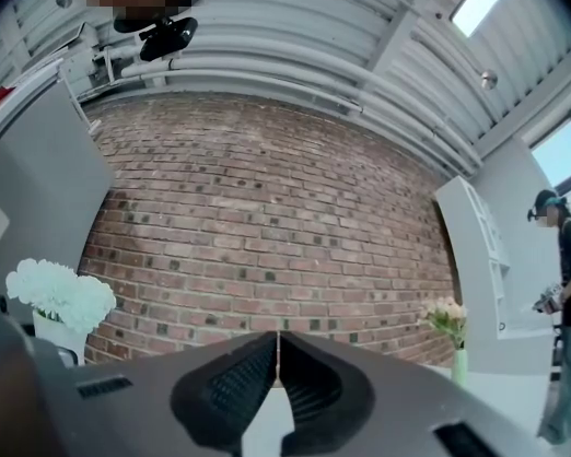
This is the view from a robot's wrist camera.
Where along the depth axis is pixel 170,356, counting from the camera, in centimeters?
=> approximately 5.4 centimeters
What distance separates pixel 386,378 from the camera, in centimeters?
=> approximately 4.2 centimeters
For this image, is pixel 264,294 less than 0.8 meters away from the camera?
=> yes
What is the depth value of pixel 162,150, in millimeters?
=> approximately 739 millimeters
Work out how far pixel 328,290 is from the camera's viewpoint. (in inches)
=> approximately 25.0 inches
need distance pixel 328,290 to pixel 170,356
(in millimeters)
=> approximately 654 millimeters
